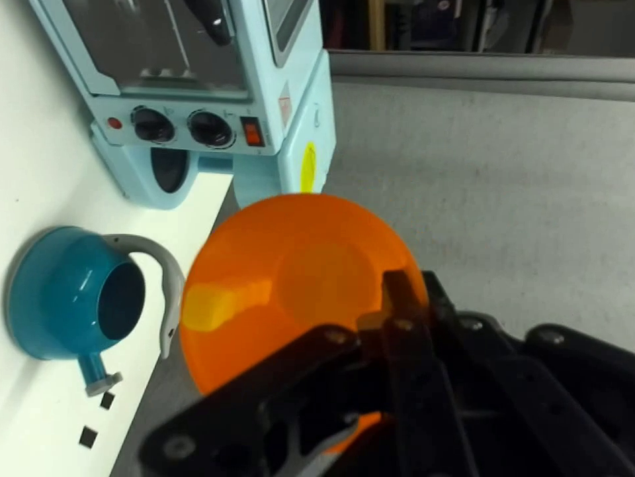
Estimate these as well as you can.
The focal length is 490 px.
**Measure the straight-line distance from the fries located at (212, 306) to pixel (31, 424). (Unit: cm) Round it.**
I get 41 cm.

**How much farther away does pixel (415, 46) sit than the fries located at (212, 306) in cm? Round it.**
Around 360 cm deeper.

**Determine whether pixel (344, 299) or pixel (31, 424) is closer to the camera.**
Looks like pixel (344, 299).

